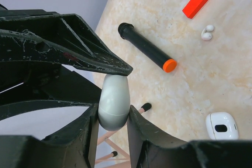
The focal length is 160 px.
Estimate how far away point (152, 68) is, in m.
0.442
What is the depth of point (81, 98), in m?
0.159
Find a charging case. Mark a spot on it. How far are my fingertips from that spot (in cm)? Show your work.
Where the fingertips would meet: pixel (111, 109), depth ~ 14.9 cm
Charging case: pixel (114, 103), depth ~ 11.4 cm
Forward = object depth - fingertip depth = 11.4 - 14.9 = -3.5 cm
Right of the fingertips ~ 0.2 cm
Down from the fingertips ~ -0.9 cm
Distance = sqrt(forward**2 + right**2 + down**2) = sqrt((-3.5)**2 + 0.2**2 + (-0.9)**2) = 3.6 cm
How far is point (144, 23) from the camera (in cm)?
46.7
